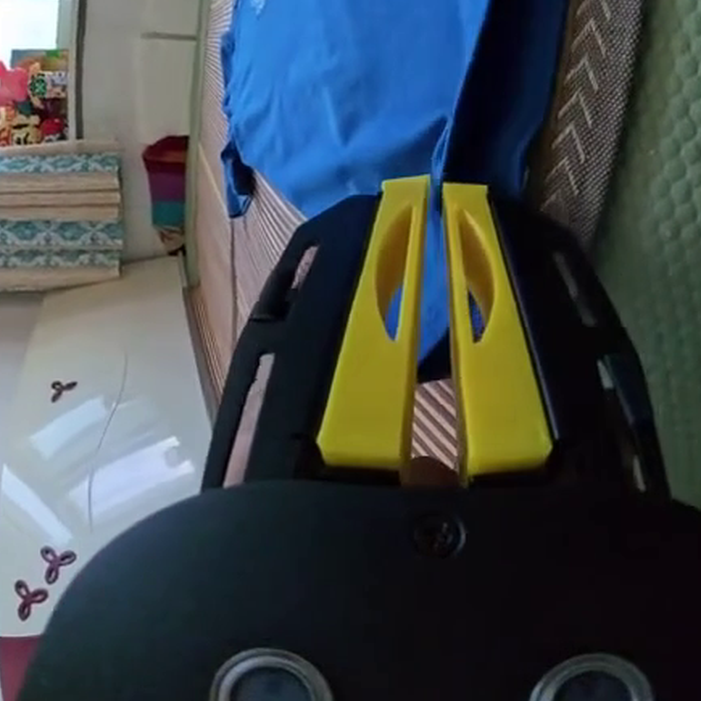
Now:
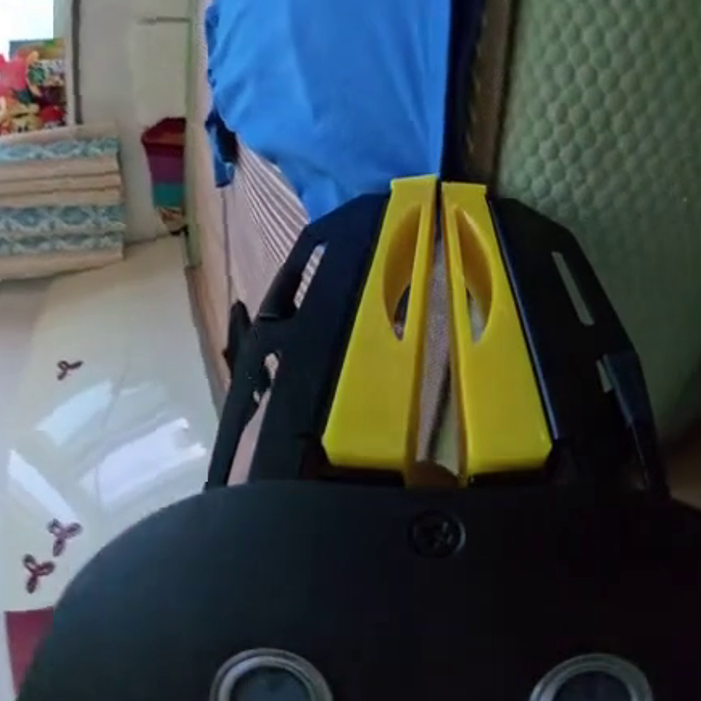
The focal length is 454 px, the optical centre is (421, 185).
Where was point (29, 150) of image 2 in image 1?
[28, 162]
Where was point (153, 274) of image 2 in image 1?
[150, 294]
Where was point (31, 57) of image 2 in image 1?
[33, 67]
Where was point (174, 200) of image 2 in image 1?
[174, 219]
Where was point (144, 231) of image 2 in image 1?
[141, 249]
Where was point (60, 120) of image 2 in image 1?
[60, 133]
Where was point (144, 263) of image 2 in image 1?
[140, 282]
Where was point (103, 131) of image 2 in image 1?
[104, 147]
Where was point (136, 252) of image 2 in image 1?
[132, 270]
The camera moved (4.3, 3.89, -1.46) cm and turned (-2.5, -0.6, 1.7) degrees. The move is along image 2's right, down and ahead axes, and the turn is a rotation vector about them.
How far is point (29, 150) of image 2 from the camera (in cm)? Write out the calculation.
Same point in image 1: (28, 162)
Lens distortion: too large to triangulate
Depth by eye: about 167.0 cm
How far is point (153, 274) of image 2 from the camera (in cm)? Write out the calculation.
Same point in image 1: (150, 294)
Lens distortion: too large to triangulate
Depth by eye: about 191.4 cm
